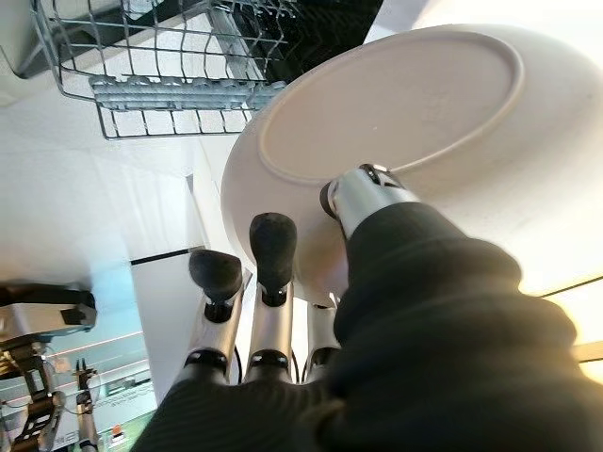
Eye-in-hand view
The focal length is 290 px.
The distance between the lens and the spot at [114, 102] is 35.9 centimeters.
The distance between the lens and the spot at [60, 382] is 158.0 centimeters.
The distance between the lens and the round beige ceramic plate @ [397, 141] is 13.3 centimeters.
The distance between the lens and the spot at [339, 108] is 15.9 centimeters.
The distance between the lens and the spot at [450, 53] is 14.5 centimeters.
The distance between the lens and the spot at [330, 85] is 16.9 centimeters.
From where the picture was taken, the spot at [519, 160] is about 10.0 centimeters away.
